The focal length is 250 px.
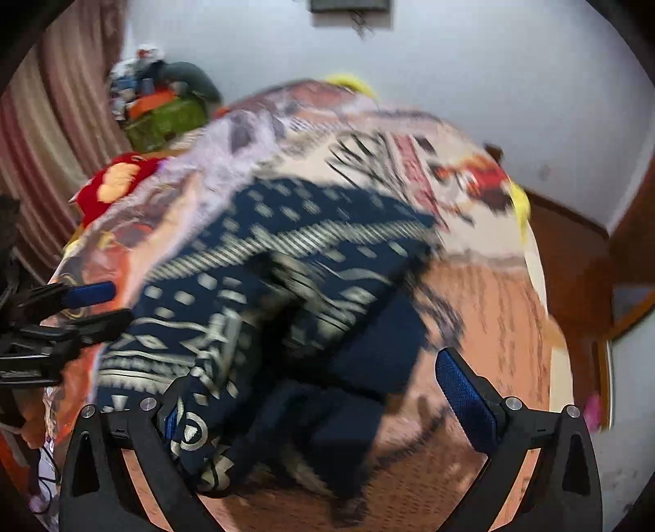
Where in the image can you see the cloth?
(287, 254)

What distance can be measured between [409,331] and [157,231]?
441mm

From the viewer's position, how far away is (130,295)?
0.314 meters

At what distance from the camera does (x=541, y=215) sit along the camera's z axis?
3.747 feet

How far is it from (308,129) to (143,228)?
16.48 inches

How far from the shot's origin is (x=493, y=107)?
0.908m

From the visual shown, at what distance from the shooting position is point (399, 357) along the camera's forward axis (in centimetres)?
16.9

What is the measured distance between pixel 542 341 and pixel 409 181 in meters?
0.277

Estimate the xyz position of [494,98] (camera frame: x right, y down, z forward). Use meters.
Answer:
(0.868, -0.943, 0.864)

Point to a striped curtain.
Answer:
[41,143]

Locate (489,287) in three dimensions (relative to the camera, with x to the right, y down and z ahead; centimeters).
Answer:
(15.4, 1.2, 20.9)

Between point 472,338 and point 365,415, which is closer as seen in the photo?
point 365,415

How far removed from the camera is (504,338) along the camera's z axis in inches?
6.84

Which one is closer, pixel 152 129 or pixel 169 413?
pixel 169 413

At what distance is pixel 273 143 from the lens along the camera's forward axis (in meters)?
0.502

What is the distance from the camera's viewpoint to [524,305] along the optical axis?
19.6 cm

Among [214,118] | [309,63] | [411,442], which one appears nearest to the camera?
[411,442]

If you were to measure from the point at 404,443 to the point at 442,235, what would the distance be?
225 millimetres

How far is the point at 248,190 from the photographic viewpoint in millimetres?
203
